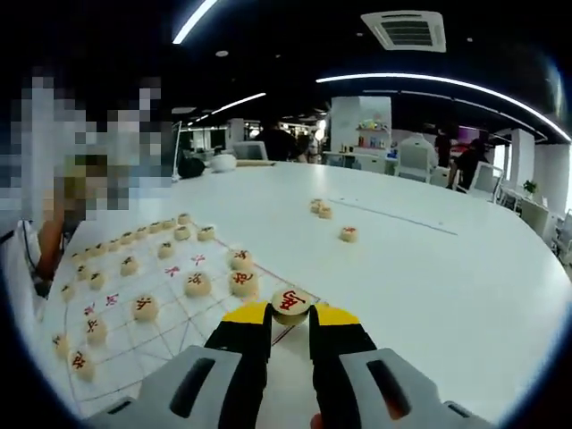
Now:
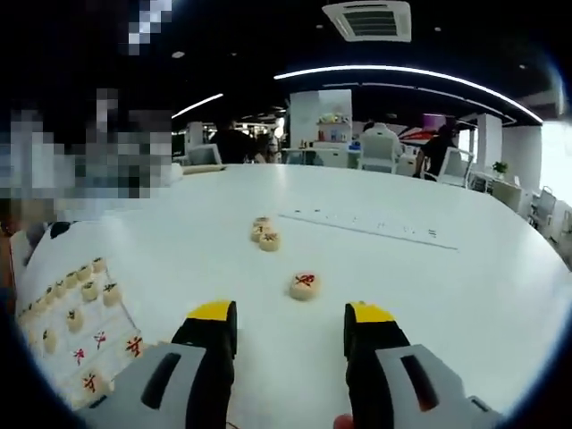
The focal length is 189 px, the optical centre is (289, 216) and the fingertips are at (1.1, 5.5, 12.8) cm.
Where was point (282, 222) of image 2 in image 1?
[331, 210]
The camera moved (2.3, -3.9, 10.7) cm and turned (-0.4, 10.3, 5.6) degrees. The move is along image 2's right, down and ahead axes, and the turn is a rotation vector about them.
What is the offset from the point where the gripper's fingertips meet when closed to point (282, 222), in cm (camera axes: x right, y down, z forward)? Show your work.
In image 1: (331, 210)
Lens distortion: too large to triangulate
Depth: about 29.1 cm
Right of the camera: about -1.0 cm
Down from the camera: about 1.1 cm
From the fingertips = (right, down, depth) - fingertips = (-1.0, 1.1, 29.1) - (1.1, 5.5, 12.8) = (-2.1, -4.4, 16.3) cm
If I closed now, would that point be between the fingertips? no
